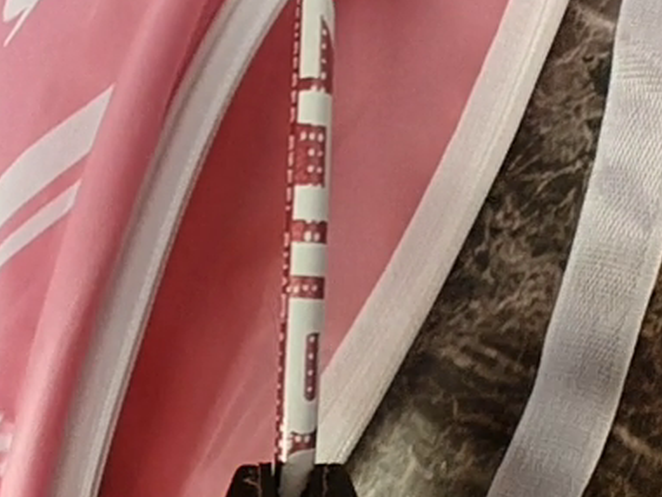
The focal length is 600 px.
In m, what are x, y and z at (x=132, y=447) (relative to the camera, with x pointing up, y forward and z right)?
(-0.053, 0.144, -0.051)

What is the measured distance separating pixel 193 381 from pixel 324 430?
0.112 ft

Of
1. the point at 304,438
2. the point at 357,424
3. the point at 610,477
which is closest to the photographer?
the point at 304,438

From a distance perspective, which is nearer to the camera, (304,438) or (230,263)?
(304,438)

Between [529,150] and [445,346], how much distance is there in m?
0.046

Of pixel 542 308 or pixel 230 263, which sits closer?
pixel 542 308

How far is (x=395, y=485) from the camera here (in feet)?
0.427

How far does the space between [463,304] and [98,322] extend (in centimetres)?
7.5

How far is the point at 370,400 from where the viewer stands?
134 mm

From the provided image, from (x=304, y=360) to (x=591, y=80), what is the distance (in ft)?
0.281

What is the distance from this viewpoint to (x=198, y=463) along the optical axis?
14.5cm

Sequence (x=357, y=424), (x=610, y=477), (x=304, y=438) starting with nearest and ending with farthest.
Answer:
1. (x=304, y=438)
2. (x=610, y=477)
3. (x=357, y=424)

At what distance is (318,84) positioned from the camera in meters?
0.087

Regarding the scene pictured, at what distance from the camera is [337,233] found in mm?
139

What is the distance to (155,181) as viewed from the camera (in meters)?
0.100

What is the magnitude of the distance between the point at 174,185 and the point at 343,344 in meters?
0.059

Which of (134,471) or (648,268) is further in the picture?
(134,471)

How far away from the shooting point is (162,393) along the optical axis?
14.4cm

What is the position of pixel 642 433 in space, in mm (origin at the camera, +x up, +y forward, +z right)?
(-39, 108, 64)

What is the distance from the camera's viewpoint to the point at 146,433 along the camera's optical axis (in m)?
0.144

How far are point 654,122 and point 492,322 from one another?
0.179ft

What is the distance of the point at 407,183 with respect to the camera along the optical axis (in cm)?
13.4

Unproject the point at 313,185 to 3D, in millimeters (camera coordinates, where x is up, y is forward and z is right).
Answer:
(9, 88, -3)
